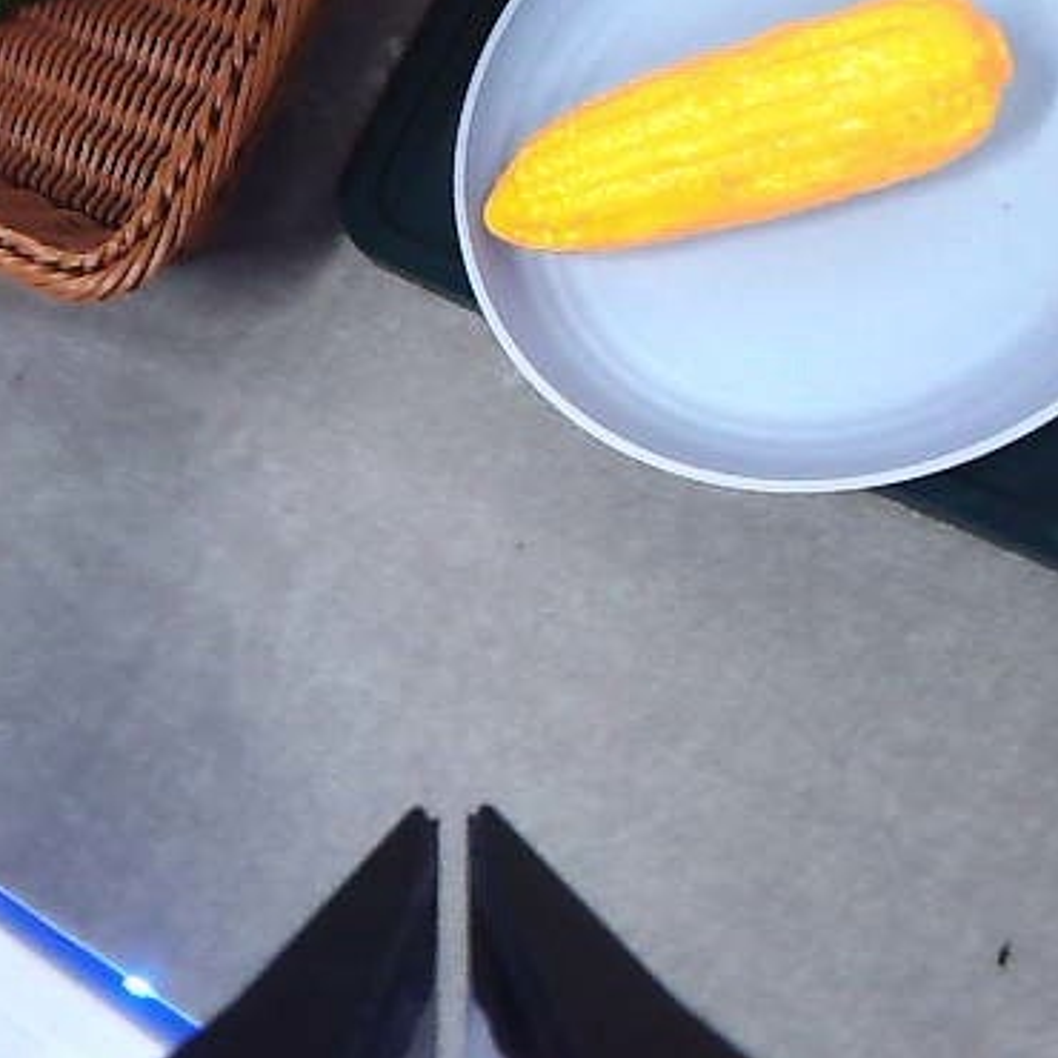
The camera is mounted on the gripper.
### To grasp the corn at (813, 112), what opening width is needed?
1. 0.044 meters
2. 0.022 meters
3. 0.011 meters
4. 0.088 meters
1.

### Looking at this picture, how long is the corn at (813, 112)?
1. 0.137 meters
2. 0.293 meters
1.

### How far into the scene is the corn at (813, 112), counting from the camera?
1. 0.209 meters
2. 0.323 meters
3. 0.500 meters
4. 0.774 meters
2.

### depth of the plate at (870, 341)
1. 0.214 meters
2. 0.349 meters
2.

